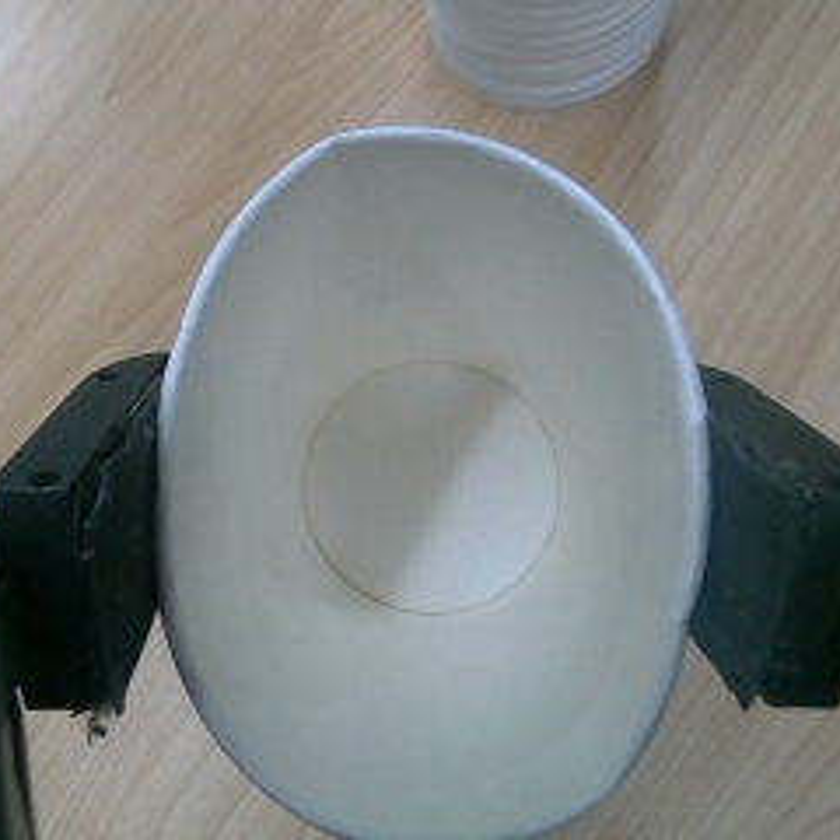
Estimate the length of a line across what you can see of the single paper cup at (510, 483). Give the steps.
Actual span ≈ 6.3 cm
Opposite edges: (162, 483), (708, 483)
Span in the image = 708 - 162 = 546 px
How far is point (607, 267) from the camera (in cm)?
9.4
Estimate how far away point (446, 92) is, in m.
0.235
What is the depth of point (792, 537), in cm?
7.2
